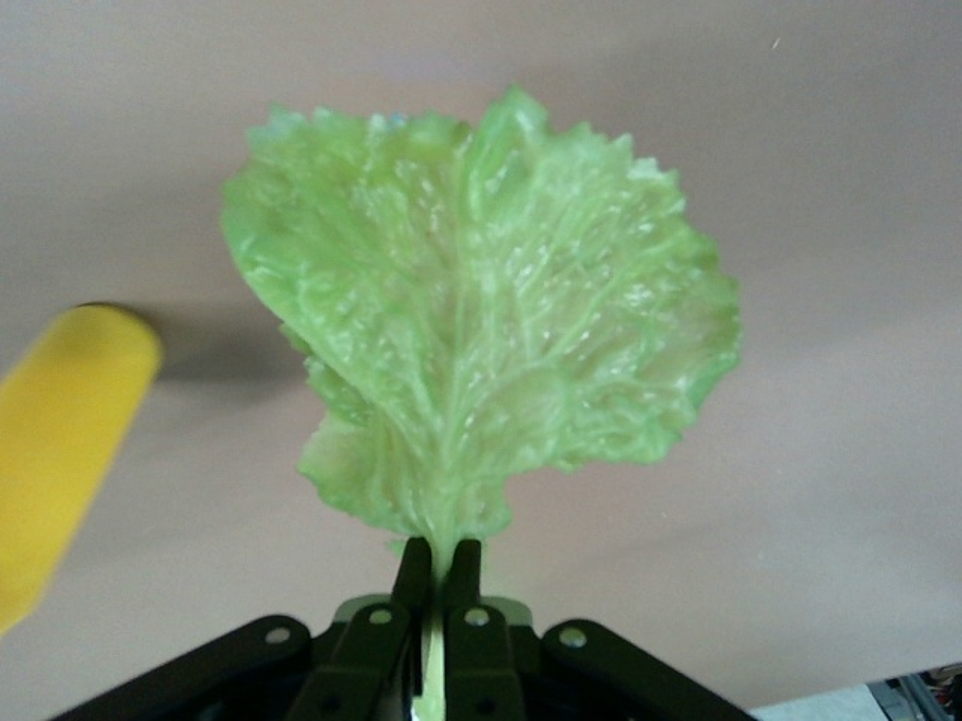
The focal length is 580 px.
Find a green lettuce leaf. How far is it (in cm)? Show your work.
Pixel: (499, 293)
Edge pixels: (307, 363), (675, 179)
Size in the image = sqrt((675 - 307)^2 + (363 - 179)^2) = 411 px
True size: about 8.9 cm
Depth = focal length * true size / size in the image = 580 * 8.9 / 411 = 12.6 cm
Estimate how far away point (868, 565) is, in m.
0.511
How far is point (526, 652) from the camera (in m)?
0.113
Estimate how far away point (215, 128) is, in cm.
23.4
